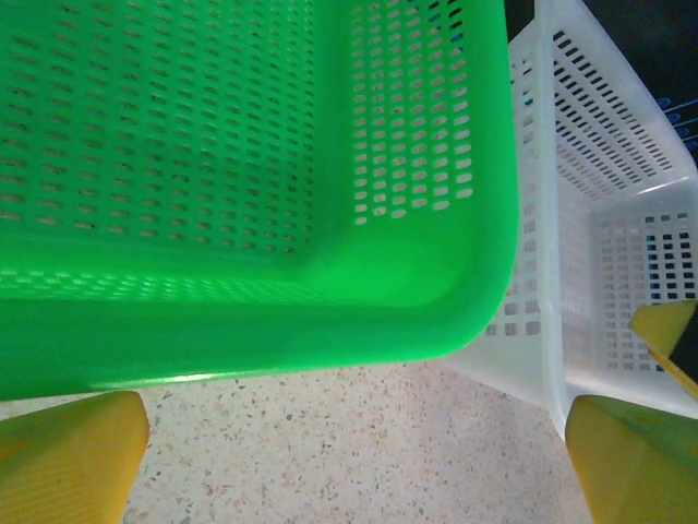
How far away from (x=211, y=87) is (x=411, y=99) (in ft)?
0.33

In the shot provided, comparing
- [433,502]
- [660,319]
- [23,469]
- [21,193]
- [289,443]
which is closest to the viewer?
[23,469]

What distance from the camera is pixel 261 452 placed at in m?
0.20

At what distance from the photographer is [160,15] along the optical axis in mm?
192

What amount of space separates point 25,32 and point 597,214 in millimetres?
514

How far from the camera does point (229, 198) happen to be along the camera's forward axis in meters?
0.20

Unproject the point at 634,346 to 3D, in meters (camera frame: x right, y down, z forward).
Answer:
(0.291, 0.087, 0.428)

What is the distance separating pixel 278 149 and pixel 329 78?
0.06m

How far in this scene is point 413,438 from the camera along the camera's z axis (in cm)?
27.1

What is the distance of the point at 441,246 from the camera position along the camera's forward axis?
196 mm

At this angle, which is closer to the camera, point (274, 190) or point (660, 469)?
point (660, 469)

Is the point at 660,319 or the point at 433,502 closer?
the point at 660,319

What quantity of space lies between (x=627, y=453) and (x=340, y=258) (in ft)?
0.56

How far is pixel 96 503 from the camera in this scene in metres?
0.08

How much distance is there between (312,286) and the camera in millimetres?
223

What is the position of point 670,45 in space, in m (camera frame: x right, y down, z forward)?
(0.291, -0.195, 0.381)

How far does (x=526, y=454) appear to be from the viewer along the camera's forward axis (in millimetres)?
355

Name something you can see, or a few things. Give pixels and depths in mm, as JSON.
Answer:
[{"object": "white basket", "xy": [589, 164], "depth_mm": 416}]
